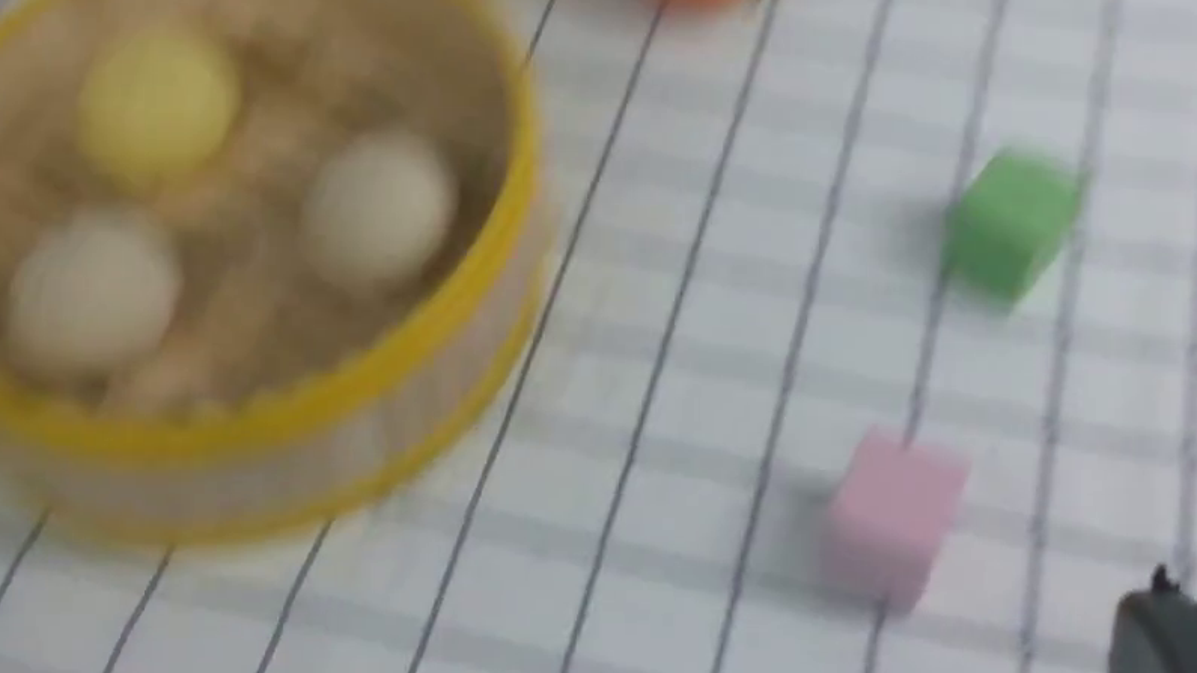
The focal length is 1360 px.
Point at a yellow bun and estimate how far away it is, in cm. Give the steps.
Pixel: (161, 94)
Edges: (118, 182), (194, 30)
Size in the image = sqrt((194 - 118)^2 + (182 - 30)^2) = 170 px
True size: about 6.6 cm
Distance = focal length * true size / size in the image = 1360 * 6.6 / 170 = 52.8 cm
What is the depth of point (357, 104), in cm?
54.4
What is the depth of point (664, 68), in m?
0.62
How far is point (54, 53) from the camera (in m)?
0.52
